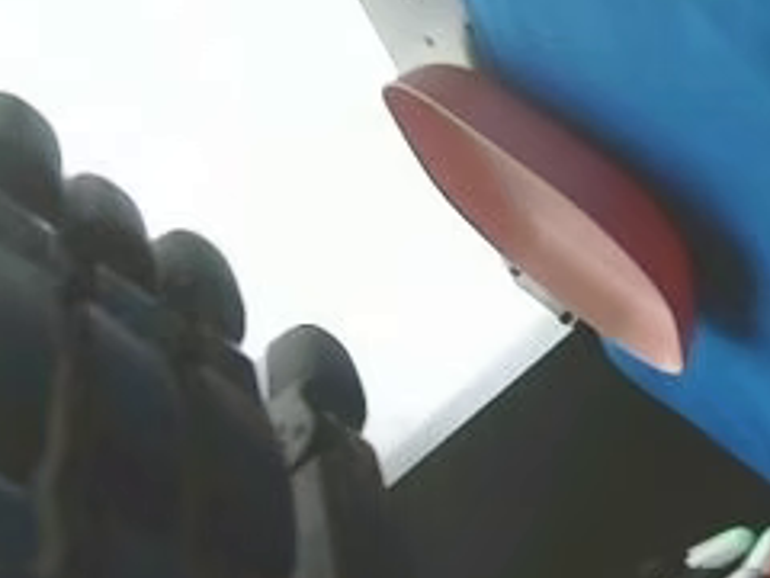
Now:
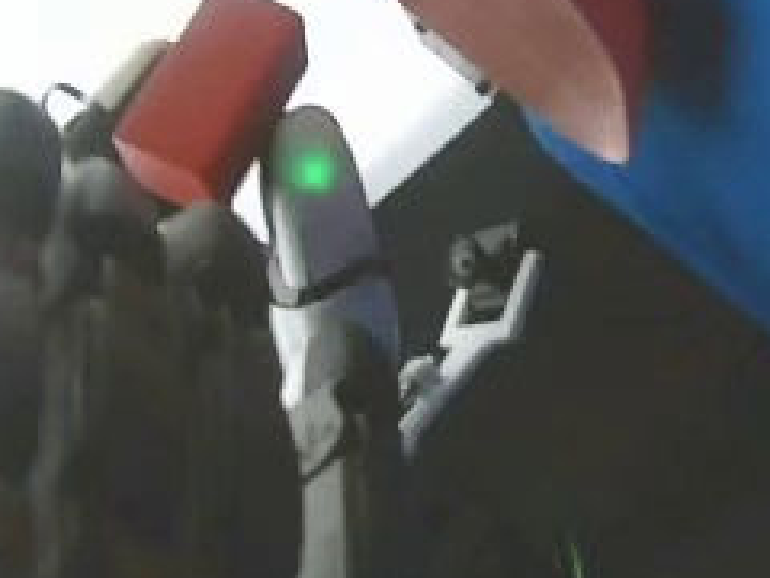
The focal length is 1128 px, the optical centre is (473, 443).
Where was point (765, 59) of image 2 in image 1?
out of view
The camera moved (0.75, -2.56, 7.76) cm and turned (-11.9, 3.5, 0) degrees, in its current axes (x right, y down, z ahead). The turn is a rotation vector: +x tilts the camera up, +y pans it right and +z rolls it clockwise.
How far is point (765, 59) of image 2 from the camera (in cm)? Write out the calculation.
Match in image 1: out of view, so can't triangulate
Estimated depth ≈ 22.5 cm
